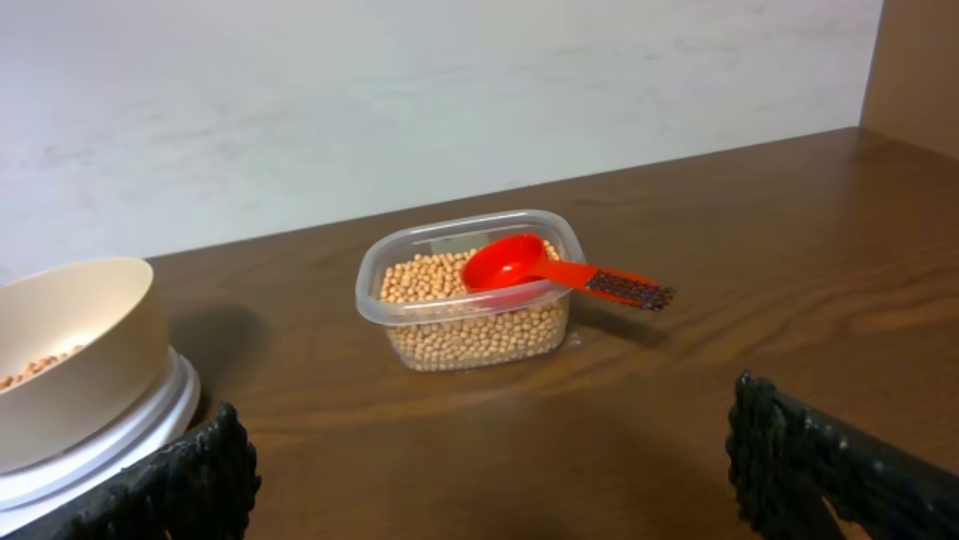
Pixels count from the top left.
finger-to-bowl near (84, 305) gap: 410 mm
fingertips to the container near (481, 329): 227 mm
the red scoop near (511, 263) distance along gripper axis: 236 mm
the red scoop near (511, 263) side relative to gripper (left/right): Right
